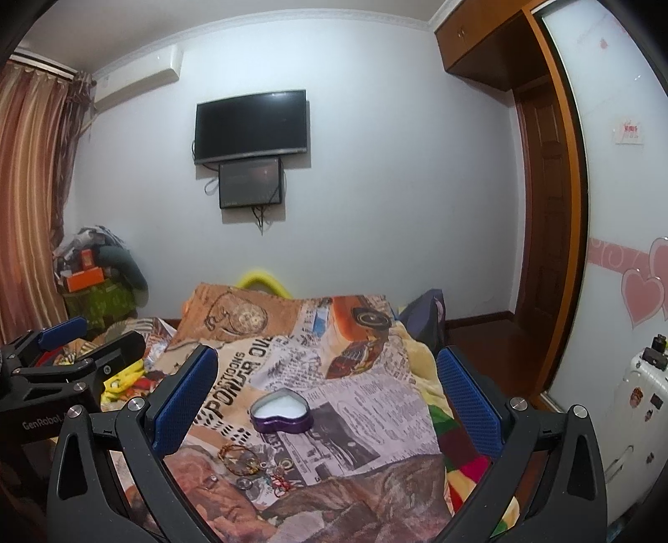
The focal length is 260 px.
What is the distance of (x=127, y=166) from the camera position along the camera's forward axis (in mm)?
1379

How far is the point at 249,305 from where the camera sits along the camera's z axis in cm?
86.1

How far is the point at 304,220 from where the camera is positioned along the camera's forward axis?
1598 mm

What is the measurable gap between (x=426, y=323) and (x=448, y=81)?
1819mm

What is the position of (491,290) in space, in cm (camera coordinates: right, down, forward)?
(138.9, 12.0, 183.7)

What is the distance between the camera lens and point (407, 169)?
1556 millimetres

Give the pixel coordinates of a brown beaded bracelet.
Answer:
[239, 455]

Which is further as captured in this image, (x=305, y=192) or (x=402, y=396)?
(x=305, y=192)

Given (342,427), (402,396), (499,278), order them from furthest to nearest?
(499,278), (402,396), (342,427)

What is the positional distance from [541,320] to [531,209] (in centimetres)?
88.2

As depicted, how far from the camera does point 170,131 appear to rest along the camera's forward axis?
4.476ft

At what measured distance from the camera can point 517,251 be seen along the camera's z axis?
68.96 inches

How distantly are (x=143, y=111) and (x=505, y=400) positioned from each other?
2.292 meters

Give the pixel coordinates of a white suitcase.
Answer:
[639,418]

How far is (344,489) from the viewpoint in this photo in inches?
9.51

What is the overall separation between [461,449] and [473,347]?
158.6cm

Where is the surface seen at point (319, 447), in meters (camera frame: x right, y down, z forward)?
(-0.009, 0.255, 0.325)

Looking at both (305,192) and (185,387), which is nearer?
(185,387)

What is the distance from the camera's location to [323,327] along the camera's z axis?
2.920 feet
